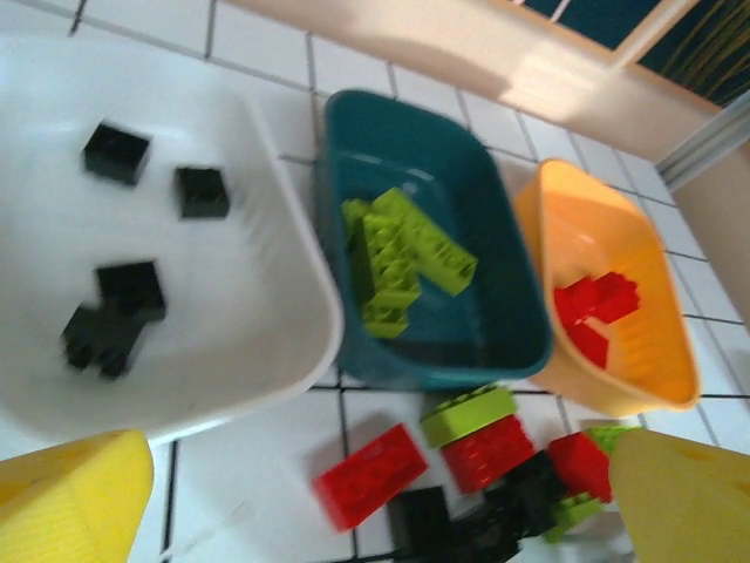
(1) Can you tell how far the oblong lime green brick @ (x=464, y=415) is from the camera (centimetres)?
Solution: 30.1 cm
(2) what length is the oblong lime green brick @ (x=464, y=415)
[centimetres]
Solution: 6.8 cm
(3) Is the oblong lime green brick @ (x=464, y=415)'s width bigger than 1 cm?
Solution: Yes
